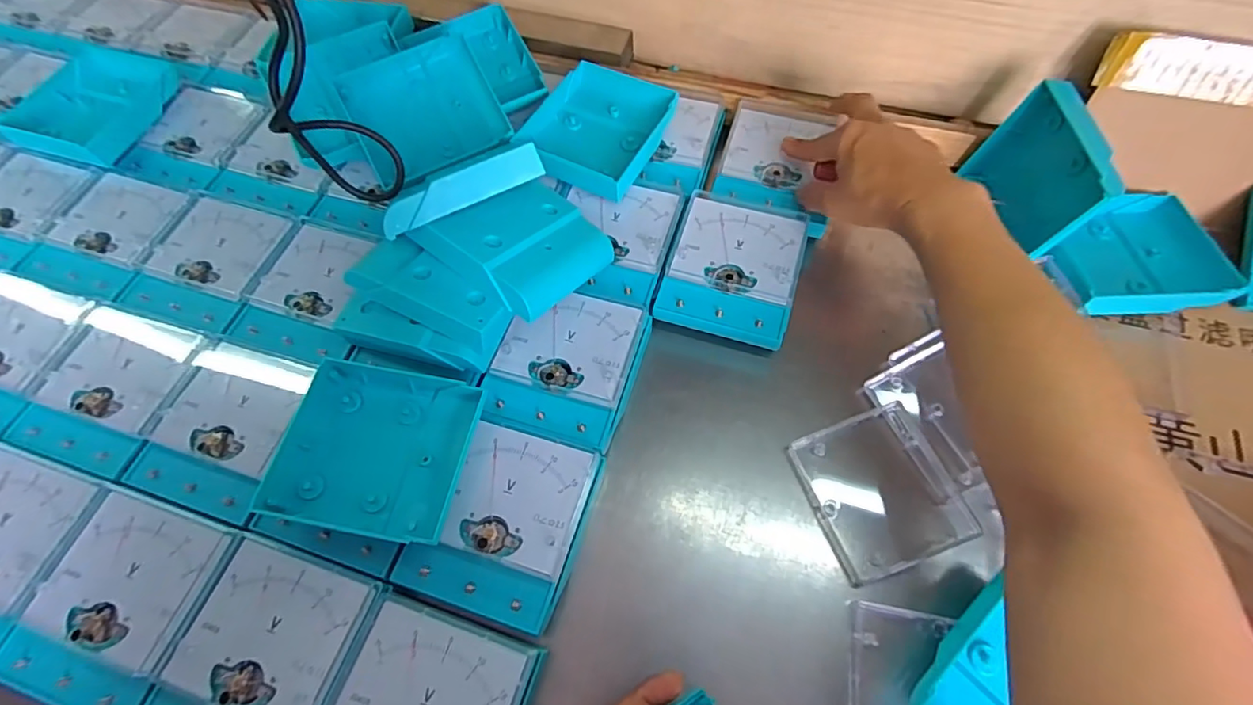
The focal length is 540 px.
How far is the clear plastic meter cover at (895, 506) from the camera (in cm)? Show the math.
Edges: (848, 418), (918, 564)
True span ~ 11.1 cm
Apparent span = sqrt((918 - 848)**2 + (564 - 418)**2) = 162 px
Depth = focal length * true span / apparent span = 540 * 11.1 / 162 = 37.0 cm
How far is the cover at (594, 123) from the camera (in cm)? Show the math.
Edges: (632, 76), (559, 180)
True span ~ 10.8 cm
Apparent span = sqrt((632 - 559)**2 + (180 - 76)**2) = 127 px
Depth = focal length * true span / apparent span = 540 * 10.8 / 127 = 45.9 cm
